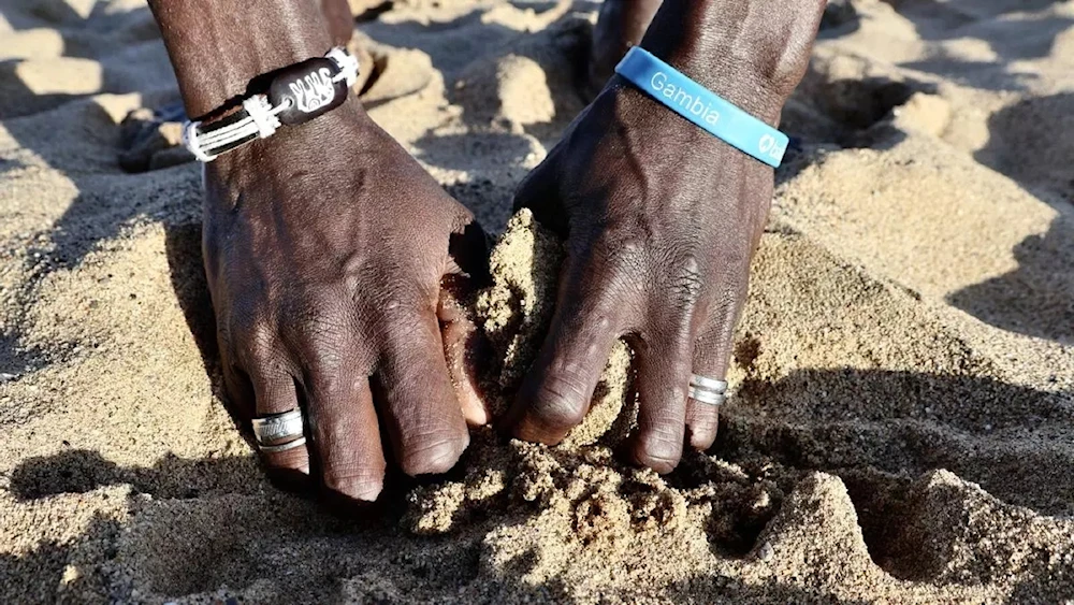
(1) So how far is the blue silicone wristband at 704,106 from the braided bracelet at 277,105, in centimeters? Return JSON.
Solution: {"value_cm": 15.1}
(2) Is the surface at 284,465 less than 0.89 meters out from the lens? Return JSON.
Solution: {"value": true}
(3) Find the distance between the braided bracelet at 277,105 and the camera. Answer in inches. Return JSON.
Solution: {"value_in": 16.1}
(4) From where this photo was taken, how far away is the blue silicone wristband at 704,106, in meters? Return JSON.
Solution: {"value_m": 0.409}
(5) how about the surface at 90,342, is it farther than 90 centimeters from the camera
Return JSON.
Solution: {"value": false}
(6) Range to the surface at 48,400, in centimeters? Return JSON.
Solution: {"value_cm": 37.2}
